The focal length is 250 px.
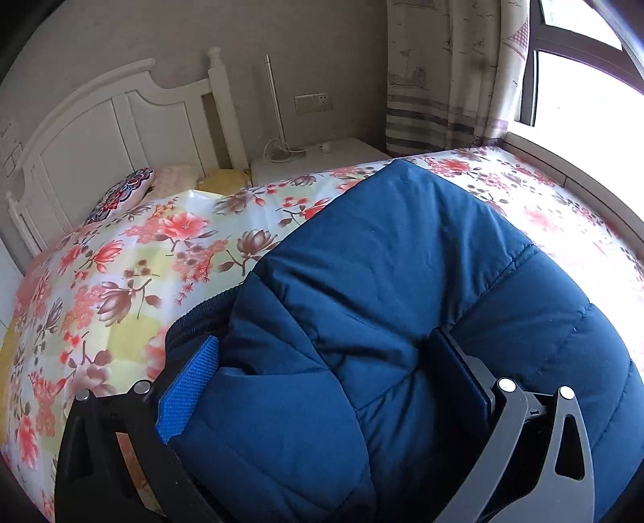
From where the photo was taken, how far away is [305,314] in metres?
0.103

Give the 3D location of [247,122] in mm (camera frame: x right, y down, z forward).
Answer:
(-327, -615, 902)

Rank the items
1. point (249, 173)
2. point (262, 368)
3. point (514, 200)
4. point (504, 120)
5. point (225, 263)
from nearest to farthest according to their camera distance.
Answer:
point (262, 368)
point (225, 263)
point (514, 200)
point (504, 120)
point (249, 173)

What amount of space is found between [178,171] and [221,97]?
347 millimetres

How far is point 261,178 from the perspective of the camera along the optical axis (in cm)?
84.4

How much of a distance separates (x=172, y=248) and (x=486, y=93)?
0.777 meters

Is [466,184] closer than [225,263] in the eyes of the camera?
No

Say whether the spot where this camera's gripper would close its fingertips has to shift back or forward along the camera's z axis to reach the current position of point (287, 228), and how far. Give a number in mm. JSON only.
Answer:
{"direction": "forward", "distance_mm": 190}

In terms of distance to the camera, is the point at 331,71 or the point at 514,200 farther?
the point at 331,71

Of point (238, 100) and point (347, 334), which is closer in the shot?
point (347, 334)

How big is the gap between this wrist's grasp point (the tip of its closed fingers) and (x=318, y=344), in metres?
0.031

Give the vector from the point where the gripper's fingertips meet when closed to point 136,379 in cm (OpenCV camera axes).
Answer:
(-16.8, 6.7, 2.7)

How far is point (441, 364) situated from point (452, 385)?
0.012 m

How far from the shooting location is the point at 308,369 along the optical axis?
94mm

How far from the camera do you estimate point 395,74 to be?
717 mm

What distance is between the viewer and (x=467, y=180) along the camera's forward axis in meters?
0.392

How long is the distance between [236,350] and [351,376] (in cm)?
5.0

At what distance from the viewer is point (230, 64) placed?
27.95 inches

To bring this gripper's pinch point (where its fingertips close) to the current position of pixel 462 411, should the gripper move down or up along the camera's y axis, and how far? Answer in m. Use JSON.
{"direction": "down", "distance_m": 0.020}

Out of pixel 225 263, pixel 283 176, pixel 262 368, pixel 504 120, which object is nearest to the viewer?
pixel 262 368

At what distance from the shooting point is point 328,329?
0.333ft

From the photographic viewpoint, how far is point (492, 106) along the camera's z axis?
433 millimetres

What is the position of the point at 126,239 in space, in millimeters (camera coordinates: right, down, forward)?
(-286, -39, 277)

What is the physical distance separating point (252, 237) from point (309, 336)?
0.243 meters

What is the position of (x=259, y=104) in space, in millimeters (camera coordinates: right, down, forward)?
(-271, -685, 871)

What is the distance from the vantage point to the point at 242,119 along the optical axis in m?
0.887

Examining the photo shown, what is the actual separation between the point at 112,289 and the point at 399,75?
1.049m
